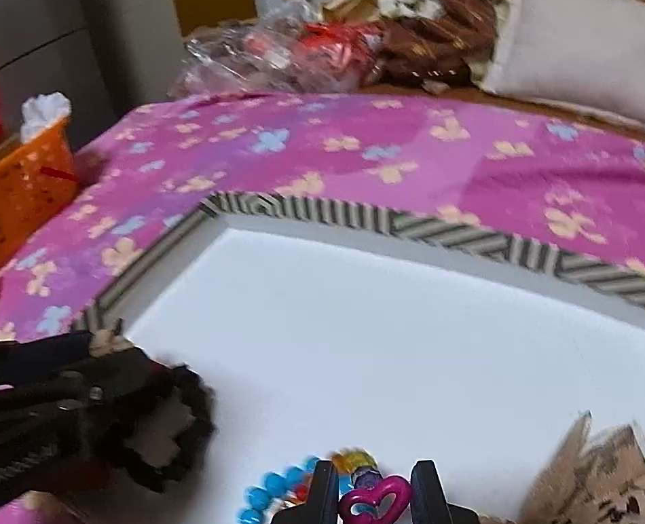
(1) Say the depth of point (x=262, y=163). Roughly is fine.
Solution: About 445 mm.
(2) How far apart are point (x=262, y=163) and point (x=340, y=375) in real space, point to point? Roughly is fine.
Solution: About 303 mm.
(3) what depth is point (x=107, y=337) at
Roughly is fine.
Solution: About 186 mm.
(4) Where along the depth axis is point (x=517, y=165), counting from the camera? Roughly is fine.
Solution: About 327 mm.
(5) What's the camera's distance to point (x=285, y=483)? Roughly is fine.
Solution: About 152 mm.
